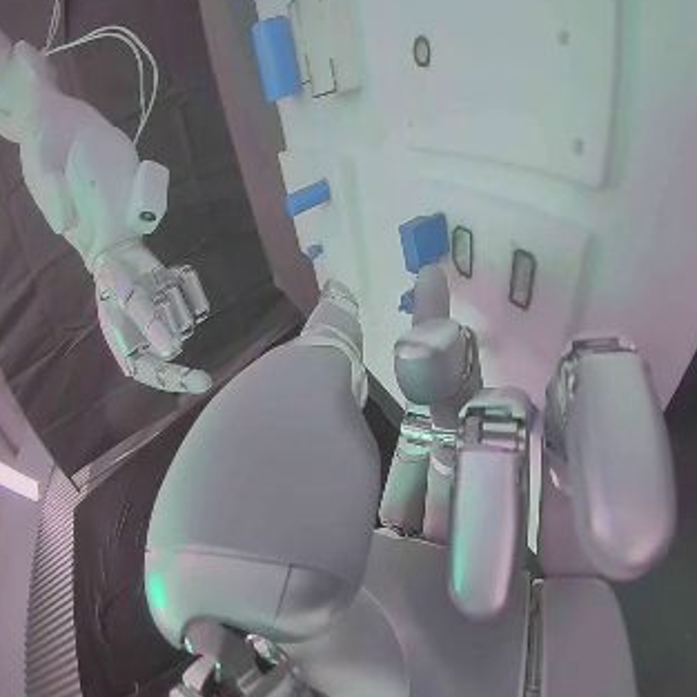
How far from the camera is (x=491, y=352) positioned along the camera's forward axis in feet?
0.536

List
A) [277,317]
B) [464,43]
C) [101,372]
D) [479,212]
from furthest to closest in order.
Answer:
[277,317] > [101,372] > [479,212] > [464,43]

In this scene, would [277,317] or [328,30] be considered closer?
[328,30]

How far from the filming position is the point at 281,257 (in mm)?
578

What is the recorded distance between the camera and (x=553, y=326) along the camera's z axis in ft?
0.378

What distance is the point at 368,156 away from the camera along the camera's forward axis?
0.646 ft

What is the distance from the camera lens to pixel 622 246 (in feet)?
0.262

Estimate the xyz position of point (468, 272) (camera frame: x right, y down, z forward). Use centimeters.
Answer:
(6.4, -3.3, 15.1)

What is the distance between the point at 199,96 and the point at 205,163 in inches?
7.64

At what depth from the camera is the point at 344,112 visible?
0.658 ft

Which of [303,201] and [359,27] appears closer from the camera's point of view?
[359,27]

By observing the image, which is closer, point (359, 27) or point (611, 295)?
point (611, 295)

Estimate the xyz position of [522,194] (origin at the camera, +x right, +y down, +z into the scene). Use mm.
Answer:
(74, -54, 110)

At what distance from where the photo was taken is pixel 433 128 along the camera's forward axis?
132mm

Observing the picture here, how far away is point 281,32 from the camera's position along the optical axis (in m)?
0.202

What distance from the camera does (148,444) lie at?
41.87 inches

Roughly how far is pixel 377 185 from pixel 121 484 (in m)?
1.299

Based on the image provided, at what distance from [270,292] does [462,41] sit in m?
1.341

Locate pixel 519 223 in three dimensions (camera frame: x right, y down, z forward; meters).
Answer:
(0.073, -0.044, 0.112)

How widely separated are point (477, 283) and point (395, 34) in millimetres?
117

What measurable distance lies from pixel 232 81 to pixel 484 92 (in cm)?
51.3

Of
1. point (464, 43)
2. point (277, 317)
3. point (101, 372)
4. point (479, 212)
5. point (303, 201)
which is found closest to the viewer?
point (464, 43)

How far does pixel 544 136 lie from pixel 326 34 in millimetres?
143
